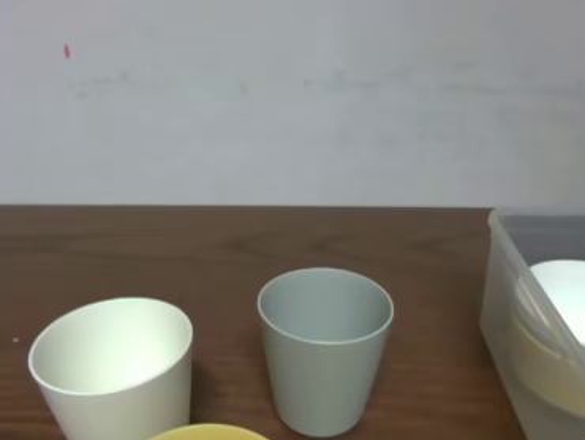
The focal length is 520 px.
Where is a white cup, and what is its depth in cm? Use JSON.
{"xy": [111, 353], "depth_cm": 29.2}
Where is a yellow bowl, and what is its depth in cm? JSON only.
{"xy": [546, 371], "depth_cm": 27.2}
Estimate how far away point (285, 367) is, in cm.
28.1
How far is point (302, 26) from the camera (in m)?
0.496
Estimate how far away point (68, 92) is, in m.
0.519
